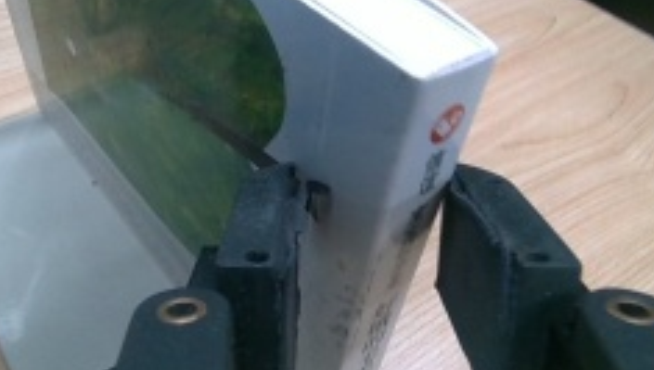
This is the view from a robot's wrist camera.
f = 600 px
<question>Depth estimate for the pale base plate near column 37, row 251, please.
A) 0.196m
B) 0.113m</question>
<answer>A</answer>
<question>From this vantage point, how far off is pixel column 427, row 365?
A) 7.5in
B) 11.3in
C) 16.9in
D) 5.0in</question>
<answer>A</answer>
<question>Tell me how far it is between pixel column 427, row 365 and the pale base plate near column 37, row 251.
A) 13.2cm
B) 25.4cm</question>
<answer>A</answer>
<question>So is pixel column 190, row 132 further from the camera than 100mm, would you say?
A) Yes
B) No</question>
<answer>A</answer>
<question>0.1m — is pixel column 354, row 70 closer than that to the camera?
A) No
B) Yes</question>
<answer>B</answer>
